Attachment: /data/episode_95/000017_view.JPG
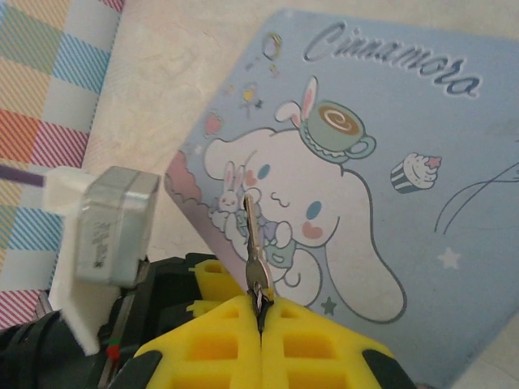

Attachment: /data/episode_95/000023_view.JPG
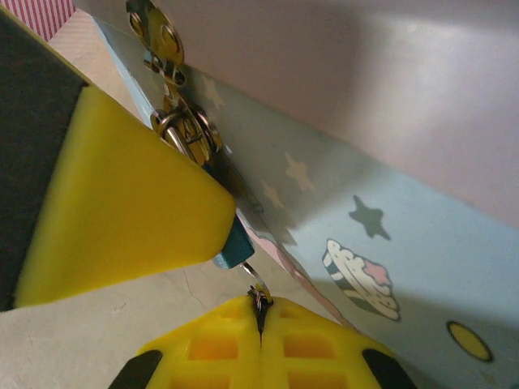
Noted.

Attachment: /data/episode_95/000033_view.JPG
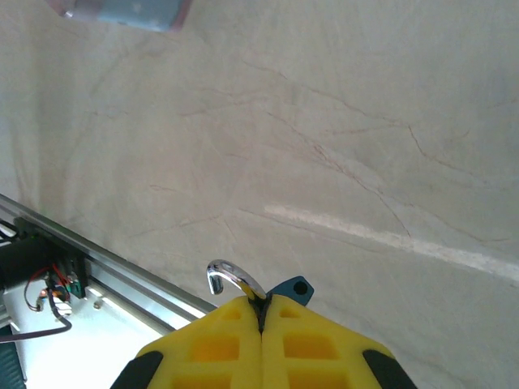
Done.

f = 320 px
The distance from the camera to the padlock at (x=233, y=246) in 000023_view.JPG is 8 centimeters.
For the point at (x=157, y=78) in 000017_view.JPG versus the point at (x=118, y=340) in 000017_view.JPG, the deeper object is the point at (x=157, y=78) in 000017_view.JPG.
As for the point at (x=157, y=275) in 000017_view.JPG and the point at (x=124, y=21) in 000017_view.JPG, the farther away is the point at (x=124, y=21) in 000017_view.JPG.
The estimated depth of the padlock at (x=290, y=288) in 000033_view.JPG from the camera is 11 centimeters.
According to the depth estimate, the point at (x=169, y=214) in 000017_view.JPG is 37 centimeters from the camera.
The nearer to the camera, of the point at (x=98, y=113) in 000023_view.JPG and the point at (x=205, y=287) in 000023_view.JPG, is the point at (x=98, y=113) in 000023_view.JPG.
